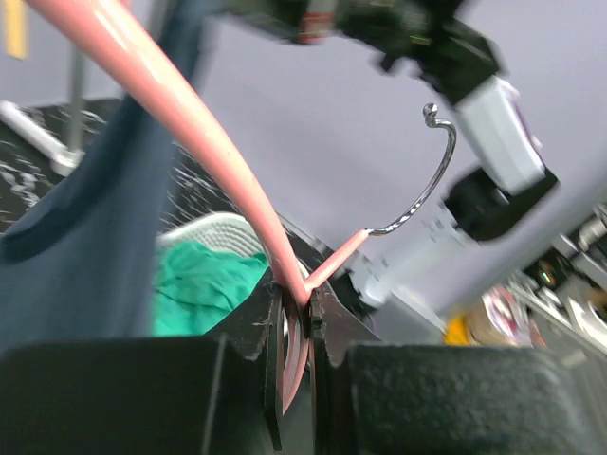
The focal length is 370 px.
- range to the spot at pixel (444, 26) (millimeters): 319
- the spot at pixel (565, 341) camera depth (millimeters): 1159
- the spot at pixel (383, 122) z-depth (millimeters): 812
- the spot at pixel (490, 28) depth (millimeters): 664
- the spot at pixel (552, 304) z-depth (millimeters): 1272
